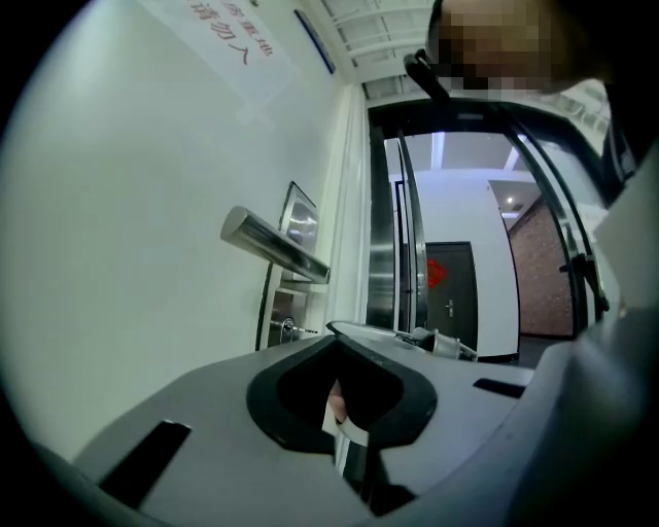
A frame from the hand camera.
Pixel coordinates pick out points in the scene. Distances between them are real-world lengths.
The distance of point (453, 314) from point (447, 177) is about 380.8 centimeters.
Measured point to point, point (203, 336) and point (206, 331) are 0.5 centimeters apart.
The range from the camera to point (318, 303) is 23.4 centimeters.
